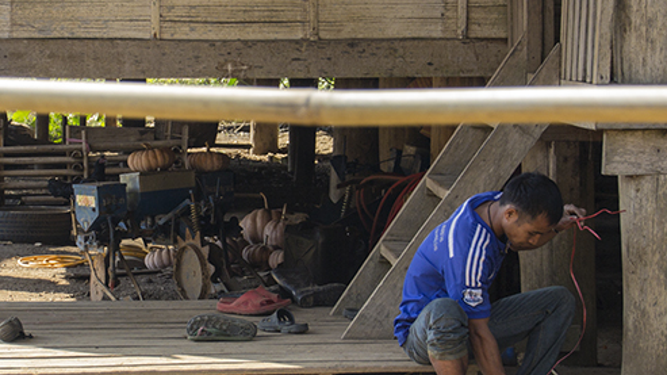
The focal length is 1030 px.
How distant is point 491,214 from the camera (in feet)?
19.0

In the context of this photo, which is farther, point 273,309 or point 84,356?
point 273,309

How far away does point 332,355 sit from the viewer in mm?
6330

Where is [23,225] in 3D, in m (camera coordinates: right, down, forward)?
(-3.85, 0.47, 12.53)

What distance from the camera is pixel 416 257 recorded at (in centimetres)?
615

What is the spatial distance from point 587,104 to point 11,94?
4.32 feet

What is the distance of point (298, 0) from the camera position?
8079 millimetres

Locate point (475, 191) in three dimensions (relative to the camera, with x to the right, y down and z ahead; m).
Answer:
(0.91, 0.03, 6.85)

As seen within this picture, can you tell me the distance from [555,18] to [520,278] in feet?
6.55

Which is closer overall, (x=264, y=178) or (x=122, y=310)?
(x=122, y=310)

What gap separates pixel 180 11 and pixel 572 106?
19.6 ft

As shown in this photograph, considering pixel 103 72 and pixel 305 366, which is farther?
pixel 103 72

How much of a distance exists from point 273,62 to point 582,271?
2808 mm

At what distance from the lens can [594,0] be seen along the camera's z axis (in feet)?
21.4

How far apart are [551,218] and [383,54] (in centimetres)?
295

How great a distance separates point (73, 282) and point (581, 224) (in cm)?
629

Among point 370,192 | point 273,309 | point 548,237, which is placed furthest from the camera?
point 370,192

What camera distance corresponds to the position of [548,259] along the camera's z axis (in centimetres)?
762

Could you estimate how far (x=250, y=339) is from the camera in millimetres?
6799

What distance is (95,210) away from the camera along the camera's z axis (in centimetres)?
886

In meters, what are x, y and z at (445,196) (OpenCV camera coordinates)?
(0.72, 0.06, 6.83)

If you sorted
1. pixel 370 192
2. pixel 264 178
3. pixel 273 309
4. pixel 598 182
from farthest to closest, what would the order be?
1. pixel 264 178
2. pixel 598 182
3. pixel 370 192
4. pixel 273 309

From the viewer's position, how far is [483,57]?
8.33m
